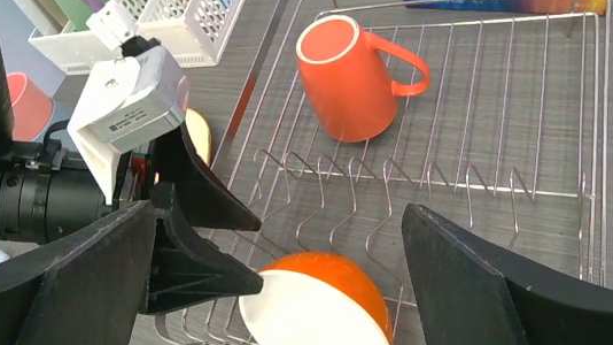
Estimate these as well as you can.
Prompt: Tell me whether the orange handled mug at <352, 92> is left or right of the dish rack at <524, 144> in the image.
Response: left

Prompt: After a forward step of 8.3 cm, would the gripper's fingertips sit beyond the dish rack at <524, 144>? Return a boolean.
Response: false

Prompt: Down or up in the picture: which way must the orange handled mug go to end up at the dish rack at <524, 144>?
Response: down

